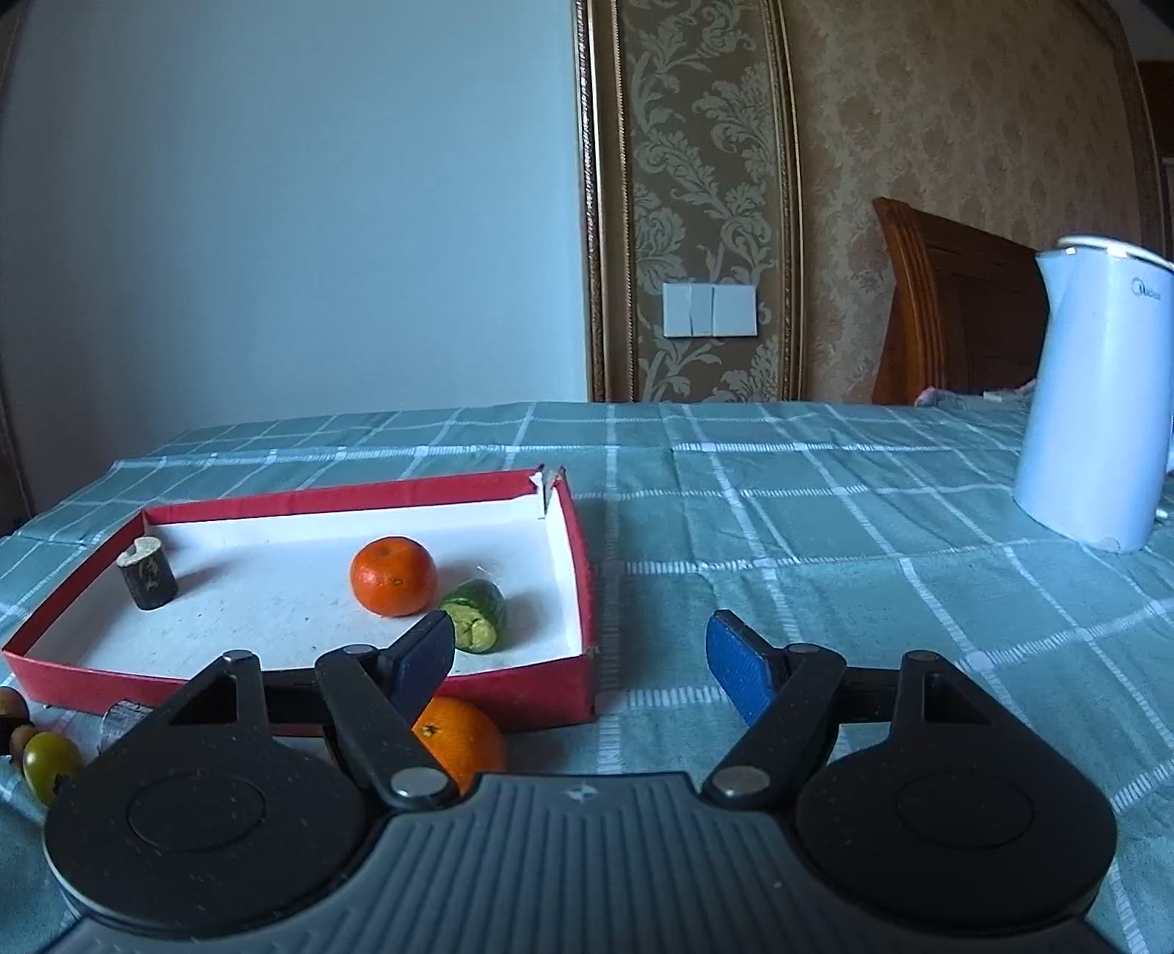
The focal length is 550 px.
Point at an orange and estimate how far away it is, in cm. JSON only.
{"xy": [393, 571], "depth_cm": 25.6}
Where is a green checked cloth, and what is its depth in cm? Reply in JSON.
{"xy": [870, 534], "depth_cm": 32.9}
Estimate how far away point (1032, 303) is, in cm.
100.0
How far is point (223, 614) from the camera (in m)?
0.26
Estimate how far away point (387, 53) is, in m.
0.66
